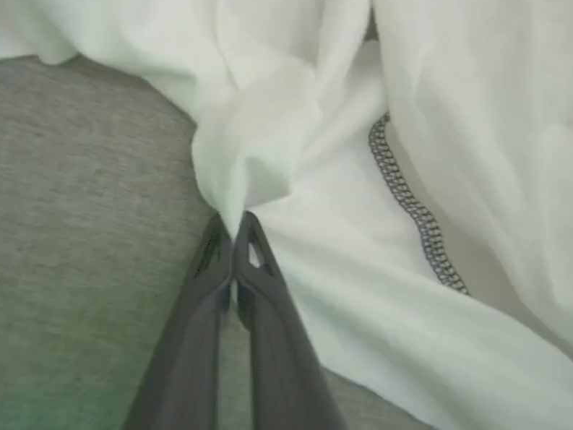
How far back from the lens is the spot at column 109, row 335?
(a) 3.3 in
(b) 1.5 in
(a) 3.3 in
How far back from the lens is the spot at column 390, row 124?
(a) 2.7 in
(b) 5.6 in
(b) 5.6 in
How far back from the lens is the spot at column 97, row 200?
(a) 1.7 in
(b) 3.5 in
(b) 3.5 in
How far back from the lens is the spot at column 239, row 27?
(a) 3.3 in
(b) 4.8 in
(b) 4.8 in
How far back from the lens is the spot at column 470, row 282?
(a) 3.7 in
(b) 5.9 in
(b) 5.9 in
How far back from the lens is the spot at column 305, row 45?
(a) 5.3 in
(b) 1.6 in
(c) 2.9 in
(a) 5.3 in
